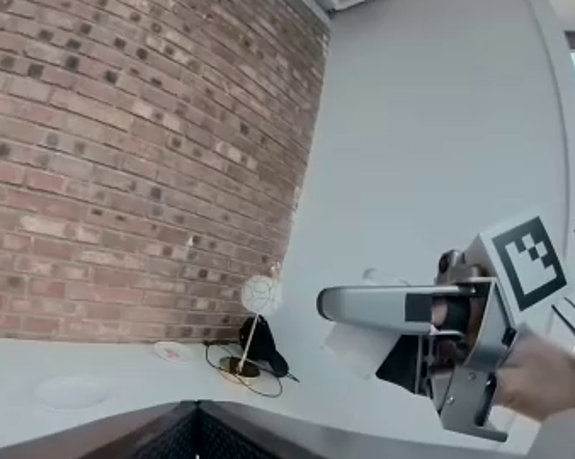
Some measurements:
- closest to lens, the surface at column 203, row 85 or the surface at column 102, row 405: The surface at column 102, row 405
- the dish located at column 72, row 391 camera distance: 346 millimetres
- distant one of the surface at column 4, row 311, the surface at column 415, row 233: The surface at column 415, row 233
- the surface at column 198, row 175 distance from lens: 860 millimetres
